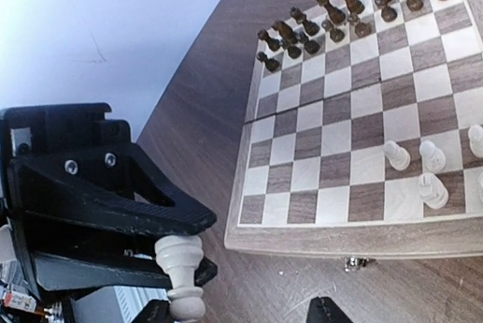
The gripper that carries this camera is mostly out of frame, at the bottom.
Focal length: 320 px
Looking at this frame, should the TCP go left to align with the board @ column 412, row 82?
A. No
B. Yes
A

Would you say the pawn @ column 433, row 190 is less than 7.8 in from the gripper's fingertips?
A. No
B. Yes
B

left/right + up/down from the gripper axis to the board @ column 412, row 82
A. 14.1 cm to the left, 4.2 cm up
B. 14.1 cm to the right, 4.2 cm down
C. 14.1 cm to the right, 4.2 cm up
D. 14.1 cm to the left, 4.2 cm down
C

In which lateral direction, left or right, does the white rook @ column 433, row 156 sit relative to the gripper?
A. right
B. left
A

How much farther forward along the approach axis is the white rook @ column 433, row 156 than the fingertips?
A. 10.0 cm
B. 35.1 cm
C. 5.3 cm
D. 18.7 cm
A

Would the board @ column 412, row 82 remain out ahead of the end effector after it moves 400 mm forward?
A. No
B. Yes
A

